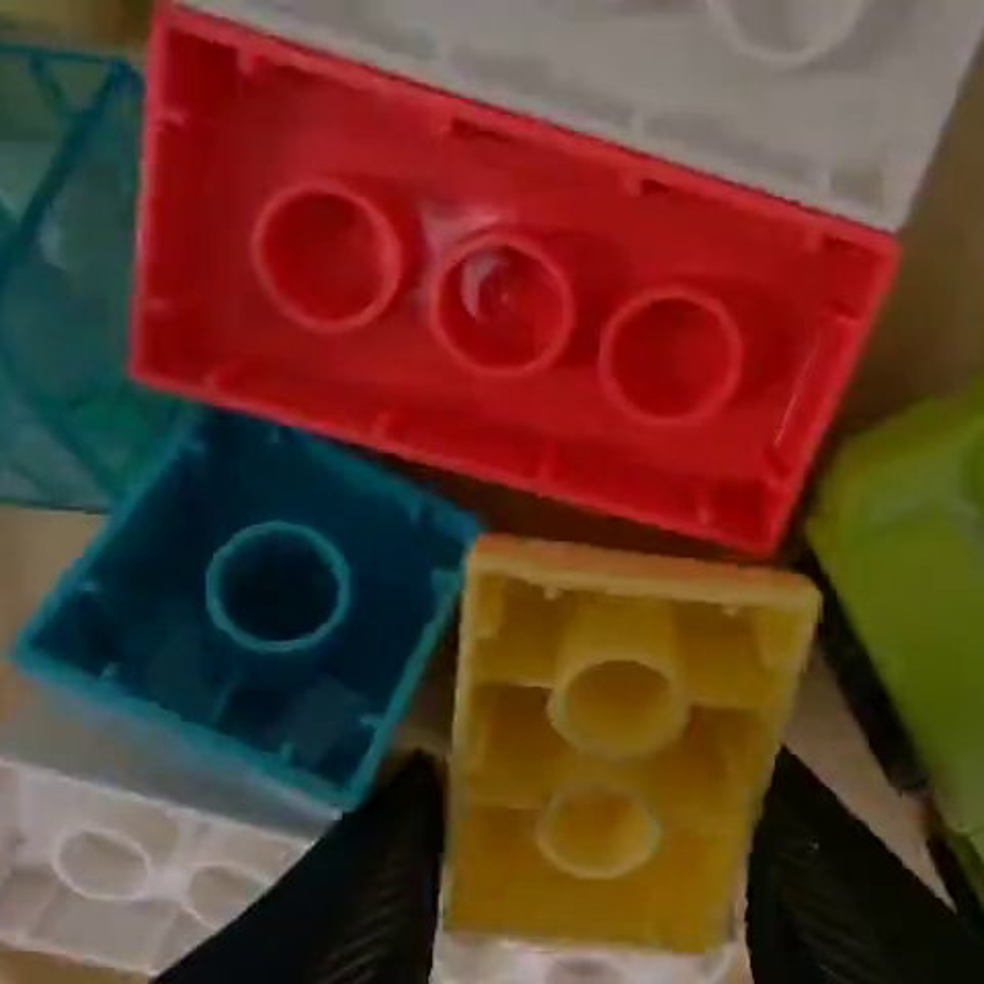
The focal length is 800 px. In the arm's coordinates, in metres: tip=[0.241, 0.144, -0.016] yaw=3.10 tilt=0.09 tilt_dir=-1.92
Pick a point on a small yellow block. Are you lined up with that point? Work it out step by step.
Small yellow block: at (603, 720)
Where the gripper would land: (595, 790)
Offset right in the picture ~ 0.000 m
Offset up in the picture ~ 0.015 m
Picture right, in the arm's axes = (cos(yaw), sin(yaw)) = (cos(3.10), sin(3.10)) = (-0.999, 0.042)
Picture up, in the arm's axes = (-sin(yaw), cos(yaw)) = (-0.042, -0.999)
Move = offset right * picture right + offset up * picture up = 0.000 * (-0.999, 0.042) + 0.015 * (-0.042, -0.999) = (-0.001, -0.015) m
Target = tip + move = (0.241, 0.144) + (-0.001, -0.015) = (0.240, 0.129) m
Distance to move = sqrt((-0.001)**2 + (-0.015)**2) = 0.015 m
Lined up (within 0.02 m)? 0.015 < 0.02, so yes
